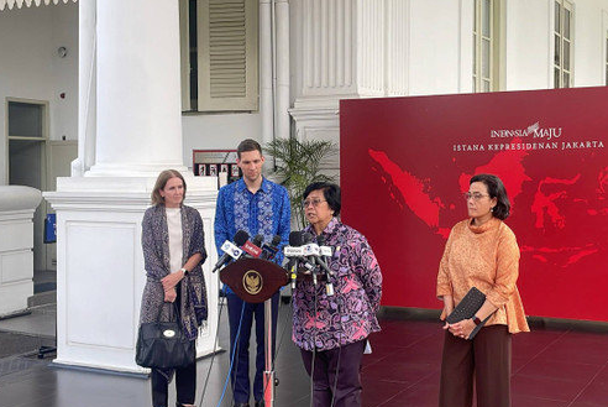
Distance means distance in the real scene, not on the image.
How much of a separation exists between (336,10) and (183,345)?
4.97m

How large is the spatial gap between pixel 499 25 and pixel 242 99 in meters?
5.09

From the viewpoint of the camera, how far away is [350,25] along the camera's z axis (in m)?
8.96

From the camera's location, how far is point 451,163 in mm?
8041

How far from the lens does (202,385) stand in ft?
19.6

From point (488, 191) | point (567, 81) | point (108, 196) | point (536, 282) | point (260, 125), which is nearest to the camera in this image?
point (488, 191)

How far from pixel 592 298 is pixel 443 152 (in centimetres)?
178

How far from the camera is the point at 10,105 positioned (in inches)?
485

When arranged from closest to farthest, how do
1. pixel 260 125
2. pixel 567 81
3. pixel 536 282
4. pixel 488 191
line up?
pixel 488 191 < pixel 536 282 < pixel 260 125 < pixel 567 81

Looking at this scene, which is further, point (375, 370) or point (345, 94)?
point (345, 94)

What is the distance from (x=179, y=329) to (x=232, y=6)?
539 centimetres

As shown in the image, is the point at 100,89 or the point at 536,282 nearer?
the point at 100,89

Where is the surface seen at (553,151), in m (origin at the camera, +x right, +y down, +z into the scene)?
(2.08, -0.43, 7.62)

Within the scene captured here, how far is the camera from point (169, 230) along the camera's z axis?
5.08 metres

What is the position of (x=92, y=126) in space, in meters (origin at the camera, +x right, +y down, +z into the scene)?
(-1.65, -0.60, 7.15)

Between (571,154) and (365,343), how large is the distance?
3.95 metres

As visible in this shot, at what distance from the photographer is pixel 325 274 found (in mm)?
3846

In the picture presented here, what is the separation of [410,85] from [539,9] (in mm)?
4915

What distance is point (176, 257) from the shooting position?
5.08 meters

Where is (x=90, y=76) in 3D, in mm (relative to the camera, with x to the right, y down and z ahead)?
(-1658, -990, 7132)

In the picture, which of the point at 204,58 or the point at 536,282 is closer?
the point at 536,282

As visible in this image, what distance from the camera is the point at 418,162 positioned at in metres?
8.21

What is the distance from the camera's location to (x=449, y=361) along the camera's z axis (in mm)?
4228
